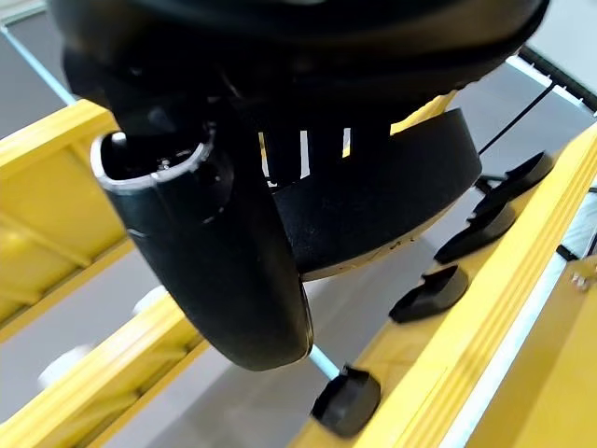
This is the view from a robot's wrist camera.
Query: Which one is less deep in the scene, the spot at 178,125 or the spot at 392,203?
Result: spot at 178,125
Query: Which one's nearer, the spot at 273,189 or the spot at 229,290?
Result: spot at 229,290
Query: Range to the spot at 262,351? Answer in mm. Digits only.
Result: 81
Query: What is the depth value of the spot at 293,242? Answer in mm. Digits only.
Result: 87
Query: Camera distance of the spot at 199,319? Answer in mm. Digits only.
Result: 74
